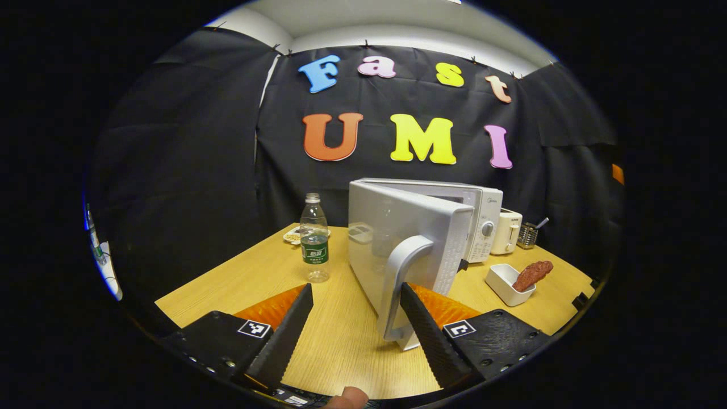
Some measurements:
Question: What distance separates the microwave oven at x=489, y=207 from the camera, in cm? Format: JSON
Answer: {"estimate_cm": 37.9}

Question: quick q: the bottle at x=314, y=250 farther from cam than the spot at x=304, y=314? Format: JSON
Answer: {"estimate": true}

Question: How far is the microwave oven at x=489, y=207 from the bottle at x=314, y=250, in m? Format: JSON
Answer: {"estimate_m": 0.430}

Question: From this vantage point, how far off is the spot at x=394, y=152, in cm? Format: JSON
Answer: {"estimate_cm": 81.1}

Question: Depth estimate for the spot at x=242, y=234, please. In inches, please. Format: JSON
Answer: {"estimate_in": 28.6}

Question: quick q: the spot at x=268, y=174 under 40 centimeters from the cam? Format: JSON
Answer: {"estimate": false}

